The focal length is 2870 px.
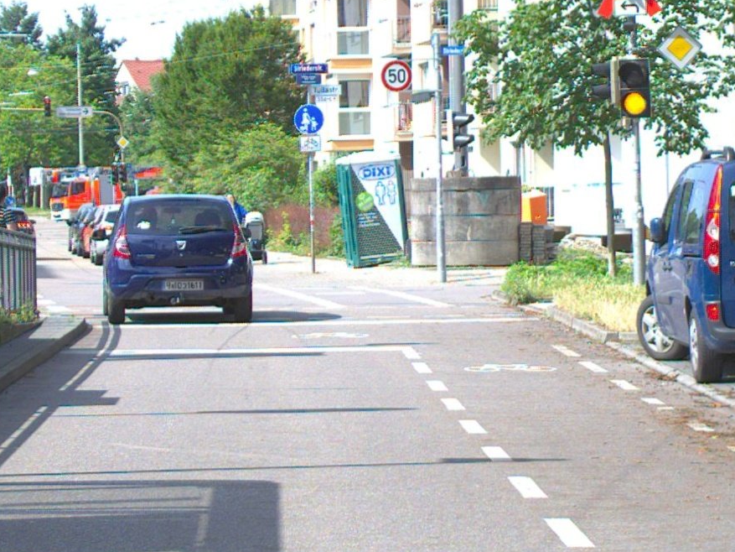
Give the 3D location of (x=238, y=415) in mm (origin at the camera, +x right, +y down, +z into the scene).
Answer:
(-889, 953, 19772)

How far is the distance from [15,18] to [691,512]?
23.2 meters

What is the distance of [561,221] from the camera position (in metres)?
59.0

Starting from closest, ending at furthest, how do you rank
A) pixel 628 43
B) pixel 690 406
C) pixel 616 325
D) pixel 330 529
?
pixel 330 529
pixel 690 406
pixel 616 325
pixel 628 43

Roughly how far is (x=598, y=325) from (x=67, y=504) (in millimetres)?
17381

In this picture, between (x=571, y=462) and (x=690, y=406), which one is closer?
(x=571, y=462)

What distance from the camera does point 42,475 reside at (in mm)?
15724

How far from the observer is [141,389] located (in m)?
22.3

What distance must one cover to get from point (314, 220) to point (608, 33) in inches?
1470

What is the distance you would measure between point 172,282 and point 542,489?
17.8 m

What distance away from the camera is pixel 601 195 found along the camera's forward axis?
6480 cm

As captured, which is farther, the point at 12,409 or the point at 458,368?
the point at 458,368

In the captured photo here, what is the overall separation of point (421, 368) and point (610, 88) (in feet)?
50.6

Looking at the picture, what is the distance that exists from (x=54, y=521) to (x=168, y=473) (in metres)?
2.41

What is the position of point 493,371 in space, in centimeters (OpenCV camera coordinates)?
(108, 81, 2465)

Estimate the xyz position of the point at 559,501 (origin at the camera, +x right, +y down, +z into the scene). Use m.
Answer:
(0.96, 1.12, 14.43)

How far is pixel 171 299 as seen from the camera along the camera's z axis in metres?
33.0

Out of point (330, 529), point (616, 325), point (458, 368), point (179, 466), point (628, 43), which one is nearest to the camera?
point (330, 529)

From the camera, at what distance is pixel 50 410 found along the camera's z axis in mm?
20262

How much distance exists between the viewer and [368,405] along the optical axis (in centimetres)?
2071

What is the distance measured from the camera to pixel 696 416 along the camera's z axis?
20.0 metres

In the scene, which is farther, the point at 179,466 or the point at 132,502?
the point at 179,466

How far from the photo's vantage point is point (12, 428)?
1871 centimetres
